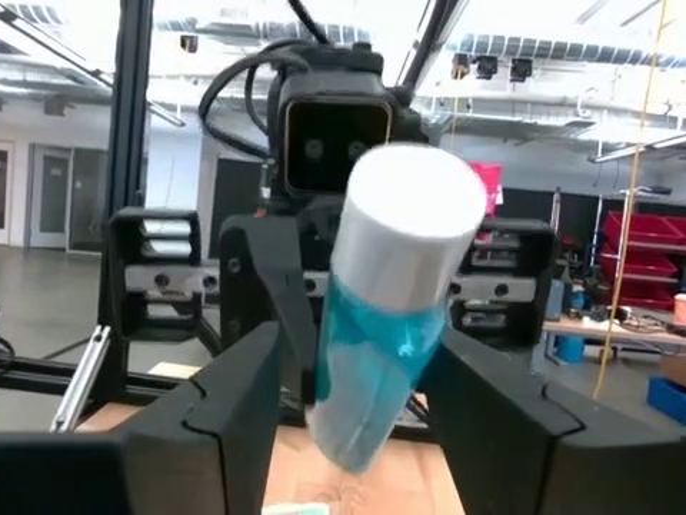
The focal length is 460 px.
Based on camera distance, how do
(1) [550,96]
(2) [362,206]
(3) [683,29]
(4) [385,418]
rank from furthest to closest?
(1) [550,96], (3) [683,29], (4) [385,418], (2) [362,206]

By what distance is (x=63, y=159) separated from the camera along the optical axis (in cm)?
470.5

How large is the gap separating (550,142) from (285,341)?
16.892 ft

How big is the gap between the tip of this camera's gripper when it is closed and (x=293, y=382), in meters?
0.024

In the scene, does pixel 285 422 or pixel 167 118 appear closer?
pixel 285 422

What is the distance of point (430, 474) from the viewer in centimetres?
54.4

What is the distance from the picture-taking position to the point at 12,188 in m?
4.619

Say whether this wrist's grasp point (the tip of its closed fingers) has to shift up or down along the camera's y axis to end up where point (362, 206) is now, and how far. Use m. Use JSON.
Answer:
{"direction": "up", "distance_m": 0.027}

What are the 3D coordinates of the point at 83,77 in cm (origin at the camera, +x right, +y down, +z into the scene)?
(-273.2, -189.0, 462.3)

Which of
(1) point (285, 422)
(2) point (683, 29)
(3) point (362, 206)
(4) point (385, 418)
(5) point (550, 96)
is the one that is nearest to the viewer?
(3) point (362, 206)

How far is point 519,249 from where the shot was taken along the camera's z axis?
0.207m

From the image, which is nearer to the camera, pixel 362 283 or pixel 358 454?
pixel 362 283

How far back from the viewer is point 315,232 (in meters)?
0.196

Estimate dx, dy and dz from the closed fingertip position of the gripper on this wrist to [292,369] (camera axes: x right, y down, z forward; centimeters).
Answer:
(-1.5, 1.1, 1.4)

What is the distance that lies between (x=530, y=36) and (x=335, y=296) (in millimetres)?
4223

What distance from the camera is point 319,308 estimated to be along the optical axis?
18.7 centimetres

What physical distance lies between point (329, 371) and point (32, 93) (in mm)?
5806

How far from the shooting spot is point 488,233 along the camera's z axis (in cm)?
20.1

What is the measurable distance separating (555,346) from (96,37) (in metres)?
4.840

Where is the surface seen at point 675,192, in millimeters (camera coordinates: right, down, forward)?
(3154, -620, 4643)

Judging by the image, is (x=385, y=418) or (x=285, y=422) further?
(x=285, y=422)

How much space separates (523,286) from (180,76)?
15.913ft

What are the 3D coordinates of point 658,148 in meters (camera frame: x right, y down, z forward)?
(2.999, -1.045, 4.646)

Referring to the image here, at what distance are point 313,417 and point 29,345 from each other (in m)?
3.425

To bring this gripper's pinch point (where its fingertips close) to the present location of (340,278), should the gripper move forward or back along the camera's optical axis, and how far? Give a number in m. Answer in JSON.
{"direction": "back", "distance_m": 0.023}

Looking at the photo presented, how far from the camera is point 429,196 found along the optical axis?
0.076 m

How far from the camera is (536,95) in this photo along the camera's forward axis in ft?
14.266
